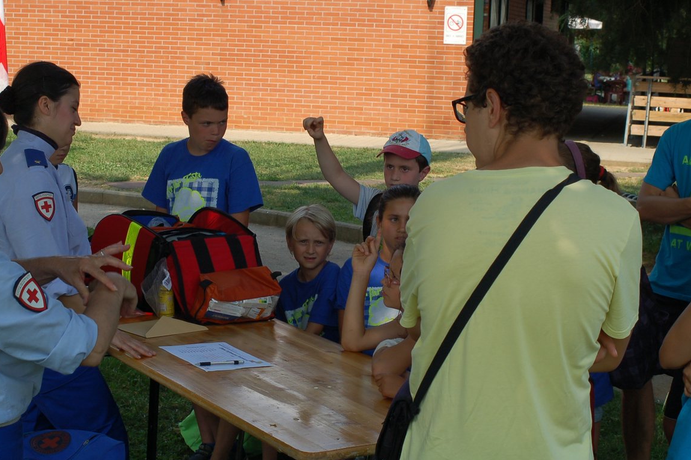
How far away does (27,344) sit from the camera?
2.12 meters

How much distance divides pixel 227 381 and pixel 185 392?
181mm

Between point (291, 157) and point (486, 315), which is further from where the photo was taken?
point (291, 157)

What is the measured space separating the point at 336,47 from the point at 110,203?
7065 millimetres

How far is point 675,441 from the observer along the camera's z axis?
2617mm

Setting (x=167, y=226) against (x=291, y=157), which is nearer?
(x=167, y=226)

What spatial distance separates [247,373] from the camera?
10.2 ft

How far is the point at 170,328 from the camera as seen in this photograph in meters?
3.61

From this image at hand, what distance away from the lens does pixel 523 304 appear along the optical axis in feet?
6.08

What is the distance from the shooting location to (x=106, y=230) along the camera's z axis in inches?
157

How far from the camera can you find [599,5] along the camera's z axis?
6.84m

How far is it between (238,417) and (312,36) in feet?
47.0

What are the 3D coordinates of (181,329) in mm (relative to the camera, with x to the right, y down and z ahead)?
(-668, 403, 3631)

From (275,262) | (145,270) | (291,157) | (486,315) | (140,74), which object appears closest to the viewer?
(486,315)

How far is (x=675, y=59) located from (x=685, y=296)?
14.8 feet

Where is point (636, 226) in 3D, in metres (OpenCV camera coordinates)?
(0.60, -0.01, 1.90)

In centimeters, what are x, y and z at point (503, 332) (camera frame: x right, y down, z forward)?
(32, 21, 187)

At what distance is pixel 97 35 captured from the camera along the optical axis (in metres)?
17.2

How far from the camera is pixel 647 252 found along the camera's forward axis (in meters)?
8.65

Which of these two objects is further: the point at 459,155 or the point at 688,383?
the point at 459,155

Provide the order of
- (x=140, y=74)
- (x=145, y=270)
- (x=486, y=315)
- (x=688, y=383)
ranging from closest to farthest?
(x=486, y=315)
(x=688, y=383)
(x=145, y=270)
(x=140, y=74)

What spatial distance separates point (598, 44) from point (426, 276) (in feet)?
19.4

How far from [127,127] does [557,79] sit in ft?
51.9
